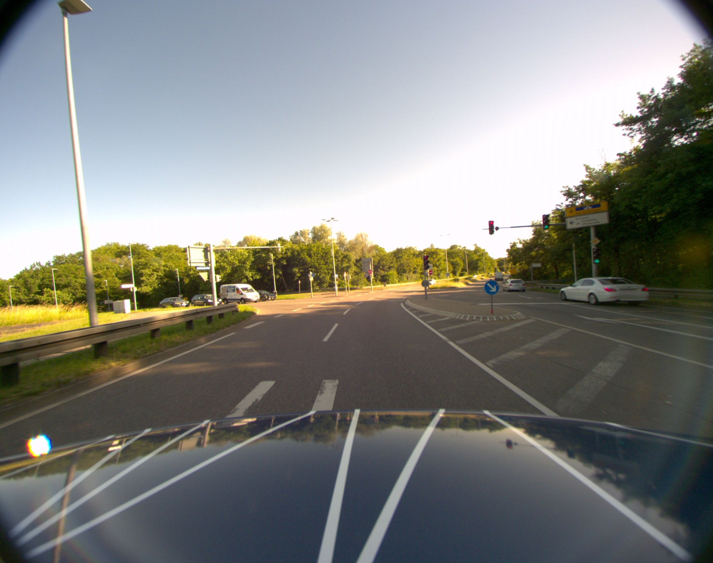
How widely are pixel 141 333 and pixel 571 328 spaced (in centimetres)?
1212

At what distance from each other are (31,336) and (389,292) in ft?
105

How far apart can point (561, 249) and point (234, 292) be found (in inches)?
1533

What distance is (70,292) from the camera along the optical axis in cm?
7699

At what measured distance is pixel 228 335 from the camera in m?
8.42

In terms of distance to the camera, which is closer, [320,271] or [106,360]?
[106,360]

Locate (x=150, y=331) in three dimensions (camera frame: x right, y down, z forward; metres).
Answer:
(-4.91, 1.12, 5.93)

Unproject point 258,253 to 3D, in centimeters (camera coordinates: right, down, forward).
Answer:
(-2294, -722, 5780)

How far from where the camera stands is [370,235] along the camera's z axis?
7976 centimetres

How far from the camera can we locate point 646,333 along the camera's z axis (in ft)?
23.2

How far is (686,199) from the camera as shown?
1035cm

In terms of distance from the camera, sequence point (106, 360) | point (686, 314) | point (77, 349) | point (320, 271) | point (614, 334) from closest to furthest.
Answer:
1. point (77, 349)
2. point (106, 360)
3. point (614, 334)
4. point (686, 314)
5. point (320, 271)

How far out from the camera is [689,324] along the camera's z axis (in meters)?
8.24

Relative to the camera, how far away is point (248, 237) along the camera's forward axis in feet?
242

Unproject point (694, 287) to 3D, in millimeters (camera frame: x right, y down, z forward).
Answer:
(19198, 155, 14263)

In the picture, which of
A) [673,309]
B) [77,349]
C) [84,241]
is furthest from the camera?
[673,309]

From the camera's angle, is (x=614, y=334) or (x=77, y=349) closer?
(x=77, y=349)

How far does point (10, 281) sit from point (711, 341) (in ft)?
368

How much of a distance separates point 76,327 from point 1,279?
92.0m

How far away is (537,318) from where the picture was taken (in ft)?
34.3

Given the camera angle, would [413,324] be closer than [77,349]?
No

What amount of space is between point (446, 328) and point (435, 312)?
10.8 ft

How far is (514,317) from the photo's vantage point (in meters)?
9.72
